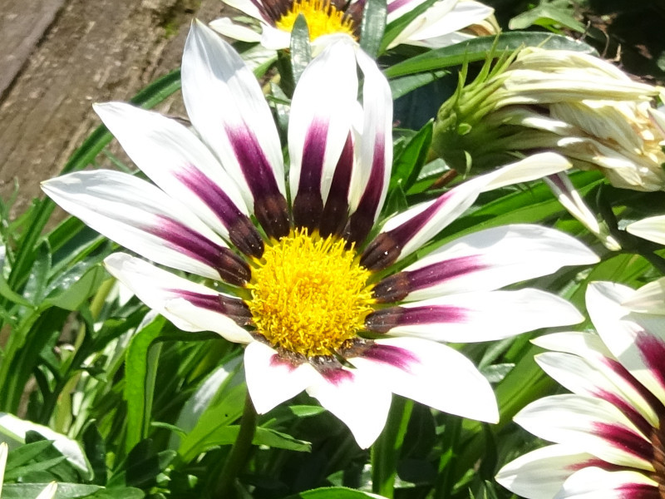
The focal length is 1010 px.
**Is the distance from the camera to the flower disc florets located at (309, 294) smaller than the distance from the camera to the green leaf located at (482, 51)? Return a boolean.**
True

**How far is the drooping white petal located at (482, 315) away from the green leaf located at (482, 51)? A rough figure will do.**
~6 centimeters.

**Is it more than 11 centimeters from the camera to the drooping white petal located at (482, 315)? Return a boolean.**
True

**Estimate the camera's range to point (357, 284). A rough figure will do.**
~16 centimeters.

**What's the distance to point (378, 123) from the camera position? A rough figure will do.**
~15 centimeters.

